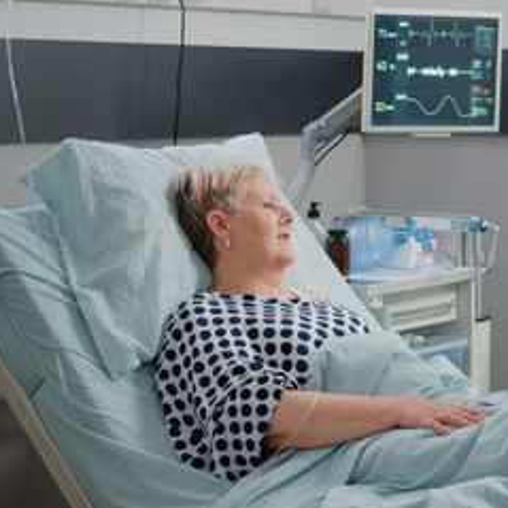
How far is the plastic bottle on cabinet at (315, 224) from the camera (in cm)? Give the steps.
Endpoints: (312, 201), (322, 247)
Actual span ≈ 12.5 cm
Span in the image = √((322 − 312)² + (247 − 201)²) = 47 px
Focal length ≈ 1260 px
Depth = focal length × actual span / span in the image = 1260 × 12.5 / 47 = 335.1 cm
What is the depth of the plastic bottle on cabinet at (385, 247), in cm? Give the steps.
Endpoints: (349, 243), (418, 243)
Actual span ≈ 18.5 cm
Span in the image = 418 − 349 = 69 px
Depth = focal length × actual span / span in the image = 1260 × 18.5 / 69 = 337.8 cm
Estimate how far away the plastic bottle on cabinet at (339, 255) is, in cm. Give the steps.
Endpoints: (343, 228), (343, 275)
Actual span ≈ 12.1 cm
Span in the image = 275 − 228 = 47 px
Depth = focal length × actual span / span in the image = 1260 × 12.1 / 47 = 324.4 cm
